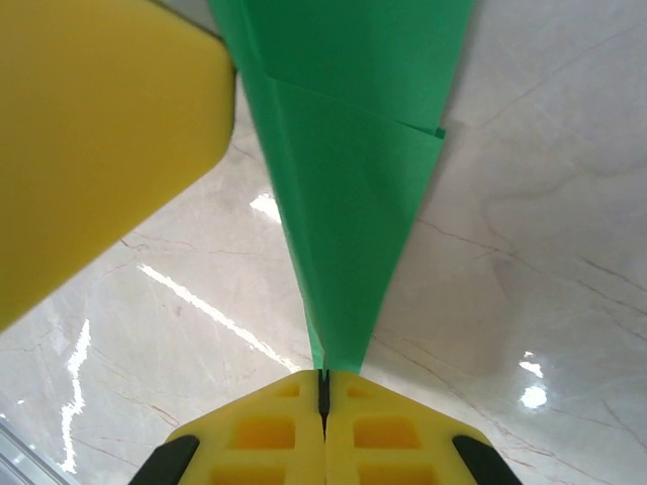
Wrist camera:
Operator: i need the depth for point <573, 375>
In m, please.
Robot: Approximately 0.083m.
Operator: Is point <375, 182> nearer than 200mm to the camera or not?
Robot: Yes.
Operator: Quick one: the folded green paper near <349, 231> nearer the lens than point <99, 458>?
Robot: Yes.
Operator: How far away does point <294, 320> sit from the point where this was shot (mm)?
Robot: Approximately 109mm.
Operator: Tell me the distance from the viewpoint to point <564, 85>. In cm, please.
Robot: Approximately 6.8cm.
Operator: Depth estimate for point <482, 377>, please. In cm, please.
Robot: Approximately 9.2cm.
